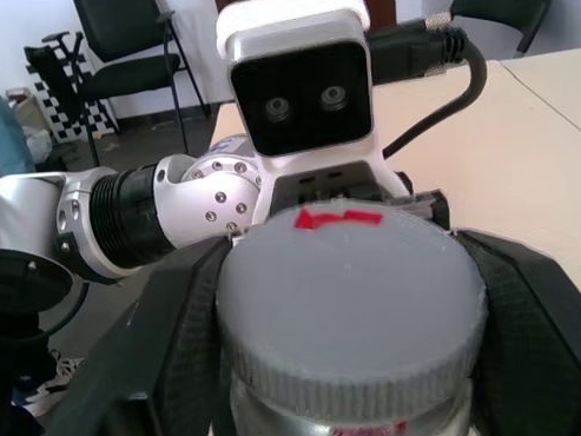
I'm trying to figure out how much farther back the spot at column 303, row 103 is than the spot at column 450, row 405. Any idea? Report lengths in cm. ~7 centimeters
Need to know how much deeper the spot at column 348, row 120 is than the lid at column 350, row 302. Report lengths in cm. ~7 centimeters
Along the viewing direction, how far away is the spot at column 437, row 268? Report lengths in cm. ~8 centimeters
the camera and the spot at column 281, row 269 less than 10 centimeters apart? Yes
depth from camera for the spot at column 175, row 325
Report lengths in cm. ~7 centimeters
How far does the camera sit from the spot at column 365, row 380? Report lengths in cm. ~6 centimeters
